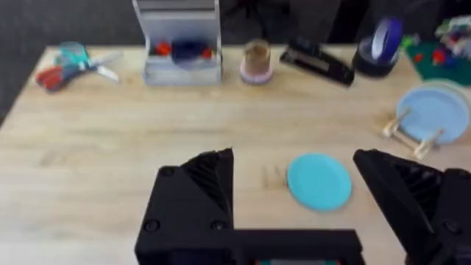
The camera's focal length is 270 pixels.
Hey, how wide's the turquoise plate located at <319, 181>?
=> 116 mm.
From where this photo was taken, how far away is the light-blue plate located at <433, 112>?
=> 490 mm.
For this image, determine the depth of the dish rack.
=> 519 mm.
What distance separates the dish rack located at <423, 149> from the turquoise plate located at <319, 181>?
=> 219 mm.
